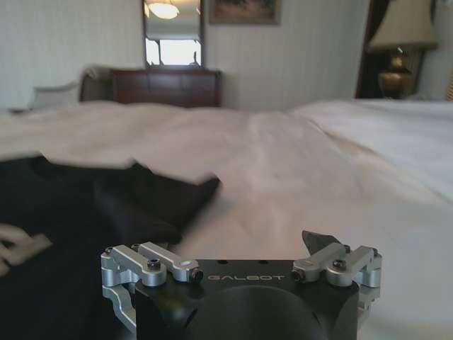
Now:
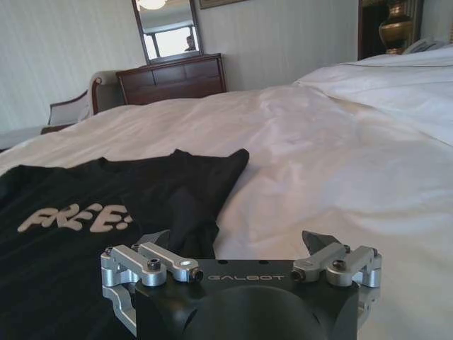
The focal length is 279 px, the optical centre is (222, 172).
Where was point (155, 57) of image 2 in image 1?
[157, 63]
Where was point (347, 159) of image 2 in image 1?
[347, 214]
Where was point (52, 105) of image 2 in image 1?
[37, 90]
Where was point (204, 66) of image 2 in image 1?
[201, 80]
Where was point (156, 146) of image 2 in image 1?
[117, 152]
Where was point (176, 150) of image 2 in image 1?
[136, 164]
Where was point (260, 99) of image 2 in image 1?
[251, 122]
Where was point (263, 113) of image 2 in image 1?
[251, 137]
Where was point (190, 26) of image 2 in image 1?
[196, 40]
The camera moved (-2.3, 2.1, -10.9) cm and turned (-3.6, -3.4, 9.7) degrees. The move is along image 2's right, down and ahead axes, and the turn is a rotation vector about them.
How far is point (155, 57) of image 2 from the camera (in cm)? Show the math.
In image 1: (157, 63)
Lens distortion: small
Without the rotation = (157, 63) rotated by (3.6, 3.4, -9.7) degrees = (154, 55)
Parallax in y = 55 - 57 = -2 px, too small to triangulate
Estimated depth ≈ 330.7 cm
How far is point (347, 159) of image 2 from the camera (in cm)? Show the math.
In image 1: (347, 214)
Lens distortion: small
Without the rotation = (347, 214) rotated by (3.6, 3.4, -9.7) degrees = (371, 174)
Parallax in x = 371 - 347 = 24 px
Pixels from centre = 371 - 222 = 149 px
Depth = (focal length * move right - pixels from centre * move ahead) / parallax = (279 * (-2.3) - 149 * (-10.9)) / 24 = (-641.7 - (-1624.1)) / 24 = 982.4 / 24 = 40.9 cm
